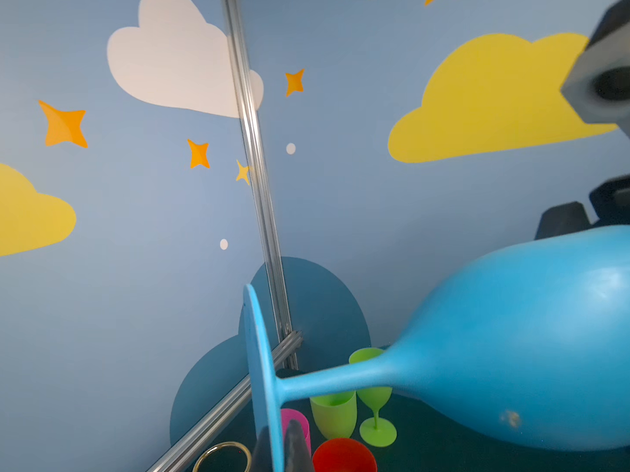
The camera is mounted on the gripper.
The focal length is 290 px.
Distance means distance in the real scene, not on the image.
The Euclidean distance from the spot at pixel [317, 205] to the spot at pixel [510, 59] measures 41 cm.
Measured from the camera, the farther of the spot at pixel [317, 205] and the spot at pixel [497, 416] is the spot at pixel [317, 205].
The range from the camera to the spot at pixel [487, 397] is 10 cm.
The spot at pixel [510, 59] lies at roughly 56 cm from the camera.
